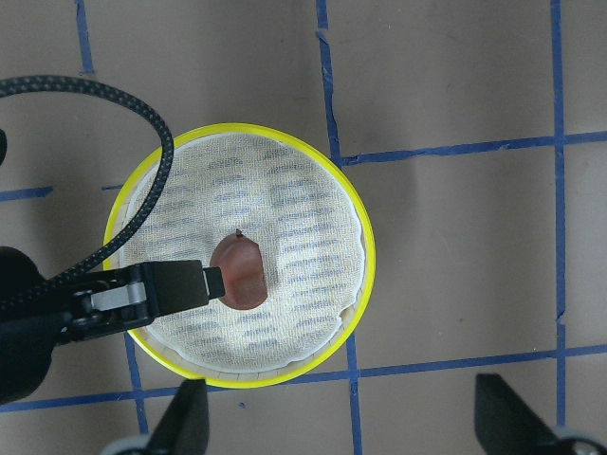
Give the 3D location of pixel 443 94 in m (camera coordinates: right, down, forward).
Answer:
(0.142, -0.137, 0.455)

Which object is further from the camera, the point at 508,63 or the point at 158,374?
the point at 158,374

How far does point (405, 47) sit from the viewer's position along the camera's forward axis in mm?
448

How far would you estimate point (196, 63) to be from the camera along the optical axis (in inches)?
17.62

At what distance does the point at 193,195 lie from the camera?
383 mm

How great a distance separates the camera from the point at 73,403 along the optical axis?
500 millimetres

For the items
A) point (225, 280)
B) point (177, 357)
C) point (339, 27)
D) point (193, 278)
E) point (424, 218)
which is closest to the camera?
point (193, 278)

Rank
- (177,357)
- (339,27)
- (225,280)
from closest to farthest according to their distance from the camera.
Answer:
(225,280) < (177,357) < (339,27)

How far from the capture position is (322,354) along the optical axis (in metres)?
0.376

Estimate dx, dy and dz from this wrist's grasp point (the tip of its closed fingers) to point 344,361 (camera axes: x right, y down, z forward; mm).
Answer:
(32, 93, 336)

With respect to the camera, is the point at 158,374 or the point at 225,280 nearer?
the point at 225,280

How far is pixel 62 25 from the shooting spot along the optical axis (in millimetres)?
441

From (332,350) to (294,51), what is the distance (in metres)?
0.294

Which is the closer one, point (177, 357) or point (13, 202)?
point (177, 357)

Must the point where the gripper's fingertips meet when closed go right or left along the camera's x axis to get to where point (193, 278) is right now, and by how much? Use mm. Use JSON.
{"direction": "left", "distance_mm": 76}

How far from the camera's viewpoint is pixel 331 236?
387 millimetres

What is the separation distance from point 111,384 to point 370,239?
13.67 inches

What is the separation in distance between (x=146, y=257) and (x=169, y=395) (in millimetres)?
199

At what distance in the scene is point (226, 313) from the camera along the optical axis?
40.0 cm

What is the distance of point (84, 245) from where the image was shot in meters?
0.474

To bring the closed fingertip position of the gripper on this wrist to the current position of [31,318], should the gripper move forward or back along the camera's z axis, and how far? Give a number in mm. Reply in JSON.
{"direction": "forward", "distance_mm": 34}

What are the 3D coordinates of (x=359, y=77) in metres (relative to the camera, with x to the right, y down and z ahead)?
(0.056, -0.154, 0.451)

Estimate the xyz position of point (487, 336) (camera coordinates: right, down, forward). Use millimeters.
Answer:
(203, 122, 494)

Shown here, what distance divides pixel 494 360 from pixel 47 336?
17.96 inches

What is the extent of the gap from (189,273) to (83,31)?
336 millimetres

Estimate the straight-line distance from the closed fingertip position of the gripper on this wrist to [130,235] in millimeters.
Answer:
173

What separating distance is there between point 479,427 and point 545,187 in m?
0.399
